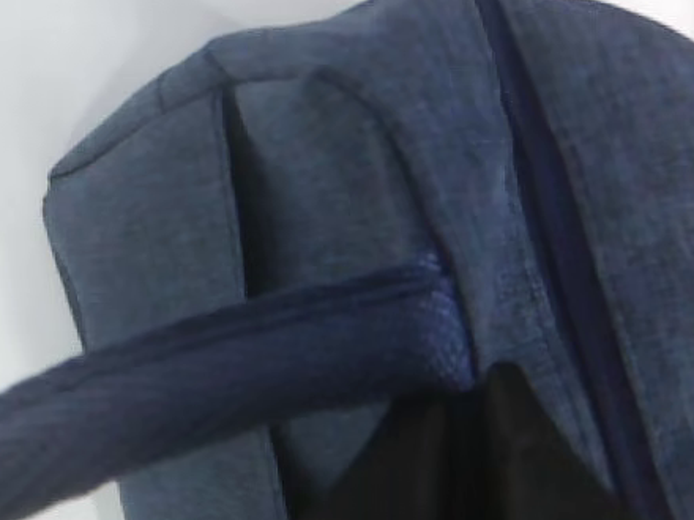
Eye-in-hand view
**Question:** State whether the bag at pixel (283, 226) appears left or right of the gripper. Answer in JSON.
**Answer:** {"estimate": "left"}

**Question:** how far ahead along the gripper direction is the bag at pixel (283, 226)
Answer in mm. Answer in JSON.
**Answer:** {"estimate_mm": 36}

